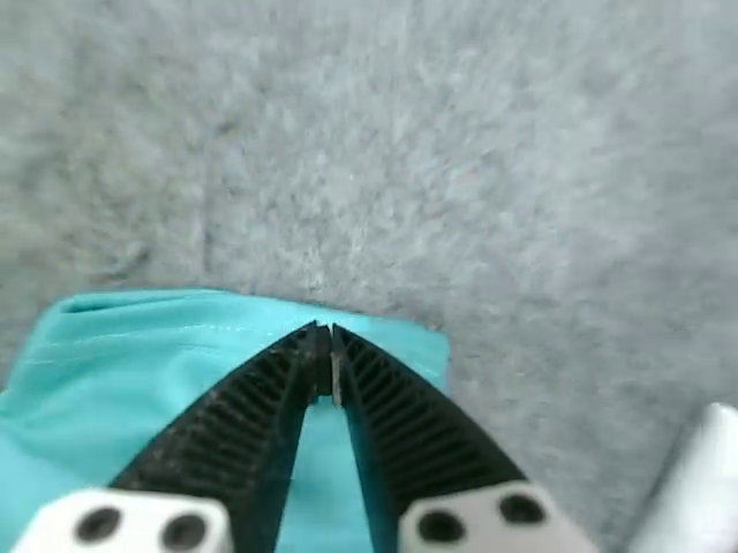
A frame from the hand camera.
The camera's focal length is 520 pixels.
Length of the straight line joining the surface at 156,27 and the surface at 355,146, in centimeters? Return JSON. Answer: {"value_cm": 6}
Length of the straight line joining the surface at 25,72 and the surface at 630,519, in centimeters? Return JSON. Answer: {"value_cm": 22}
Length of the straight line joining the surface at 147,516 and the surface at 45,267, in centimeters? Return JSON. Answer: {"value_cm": 10}
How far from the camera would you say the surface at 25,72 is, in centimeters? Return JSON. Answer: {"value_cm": 13}
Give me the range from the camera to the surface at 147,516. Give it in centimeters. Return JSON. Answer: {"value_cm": 7}
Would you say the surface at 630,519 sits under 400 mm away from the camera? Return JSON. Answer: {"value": true}
